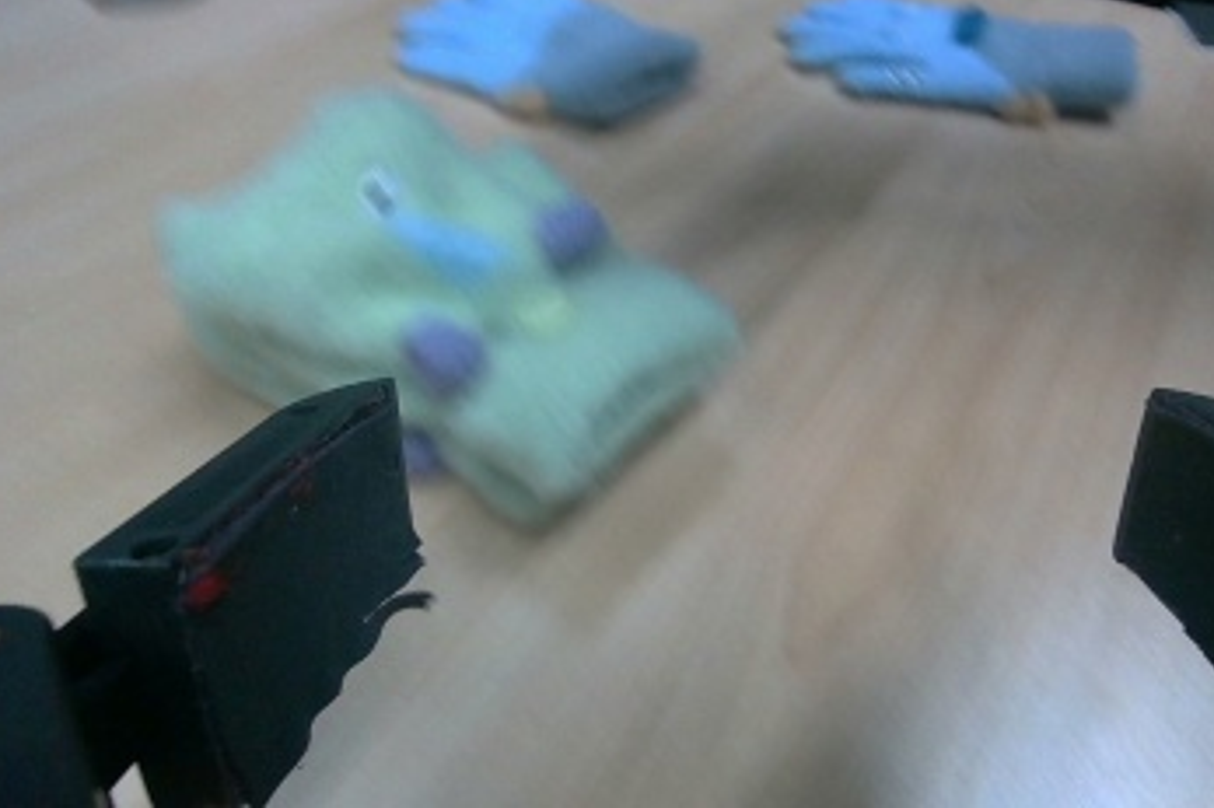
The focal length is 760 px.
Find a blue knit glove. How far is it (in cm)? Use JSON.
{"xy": [900, 47], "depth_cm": 30.4}
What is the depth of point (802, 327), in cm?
20.5
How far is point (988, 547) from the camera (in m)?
0.16
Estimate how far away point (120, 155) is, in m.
0.25
